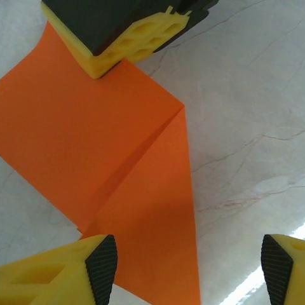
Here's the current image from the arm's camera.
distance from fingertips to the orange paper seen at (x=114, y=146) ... 7.9 cm
